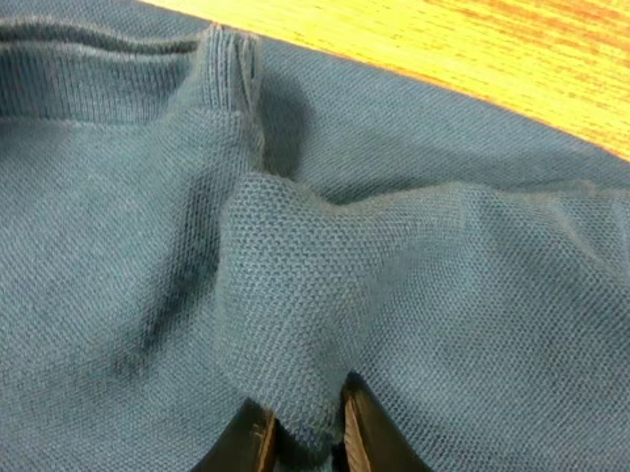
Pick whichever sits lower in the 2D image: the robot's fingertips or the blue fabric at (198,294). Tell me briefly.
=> The robot's fingertips are lower in the 2D image.
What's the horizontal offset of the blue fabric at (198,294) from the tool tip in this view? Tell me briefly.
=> 3.2 cm left or so.
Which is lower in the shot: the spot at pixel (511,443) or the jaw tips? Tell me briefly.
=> In the shot, the spot at pixel (511,443) appears lower than the jaw tips.
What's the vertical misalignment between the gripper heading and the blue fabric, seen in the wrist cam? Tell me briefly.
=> 0.9 cm up in the tool frame.
